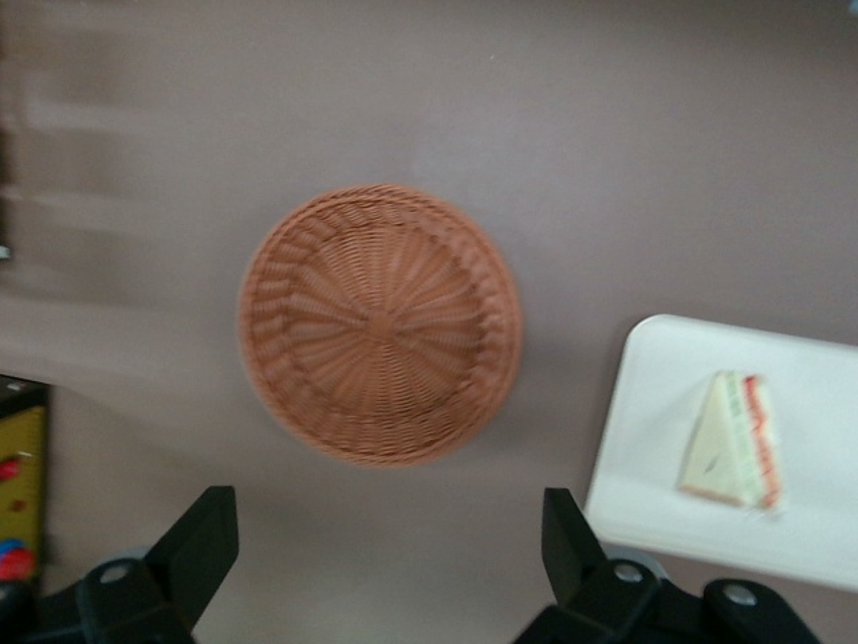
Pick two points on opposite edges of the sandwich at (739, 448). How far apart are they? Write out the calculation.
True size ≈ 14.6 cm
Endpoints: (726, 503), (757, 378)
Apparent size = √((757 − 726)² + (503 − 378)²) = 129 px
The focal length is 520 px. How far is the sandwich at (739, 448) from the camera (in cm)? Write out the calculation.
Depth = focal length × true size / apparent size = 520 × 14.6 / 129 = 58.9 cm
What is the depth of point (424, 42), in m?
0.531
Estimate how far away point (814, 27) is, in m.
0.498
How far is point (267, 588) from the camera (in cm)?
65.6
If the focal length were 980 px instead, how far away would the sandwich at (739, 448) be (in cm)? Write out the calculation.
Depth = focal length × true size / apparent size = 980 × 14.6 / 129 = 110.9 cm
